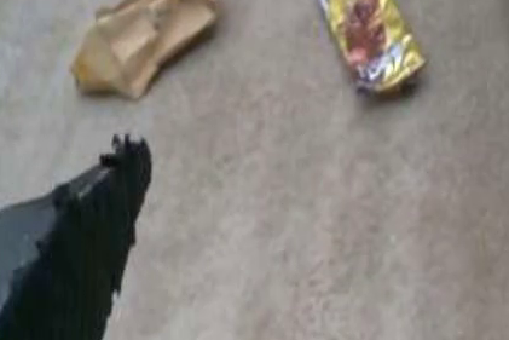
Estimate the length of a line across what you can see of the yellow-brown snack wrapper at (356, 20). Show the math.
Actual span: about 7.6 cm
Endpoints: (330, 33), (395, 2)
Span in pixels = sqrt((395 - 330)^2 + (33 - 2)^2) = 72 px
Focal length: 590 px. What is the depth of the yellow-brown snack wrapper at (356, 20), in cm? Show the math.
Distance = focal length * actual span / span in pixels = 590 * 7.6 / 72 = 62.3 cm
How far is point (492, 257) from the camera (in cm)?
48.1
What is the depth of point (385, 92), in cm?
60.1
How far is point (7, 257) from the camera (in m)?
0.080
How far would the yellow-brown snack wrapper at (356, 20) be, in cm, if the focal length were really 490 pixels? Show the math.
Distance = focal length * actual span / span in pixels = 490 * 7.6 / 72 = 51.7 cm
